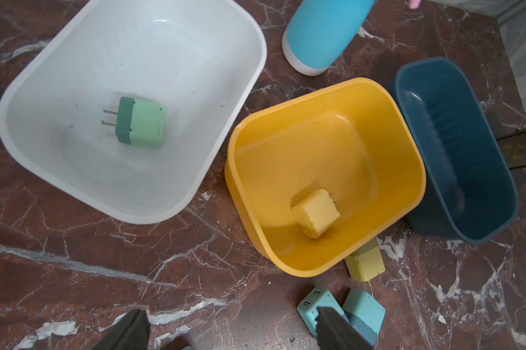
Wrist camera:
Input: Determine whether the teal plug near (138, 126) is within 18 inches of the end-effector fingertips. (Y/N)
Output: Y
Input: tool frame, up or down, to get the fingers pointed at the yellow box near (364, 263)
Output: down
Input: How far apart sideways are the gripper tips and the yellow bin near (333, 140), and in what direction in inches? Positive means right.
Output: 6
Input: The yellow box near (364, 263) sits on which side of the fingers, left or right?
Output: right
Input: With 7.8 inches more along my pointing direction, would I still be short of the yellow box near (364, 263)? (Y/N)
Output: N
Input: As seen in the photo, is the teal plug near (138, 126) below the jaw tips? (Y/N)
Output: N
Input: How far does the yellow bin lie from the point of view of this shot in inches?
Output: 13
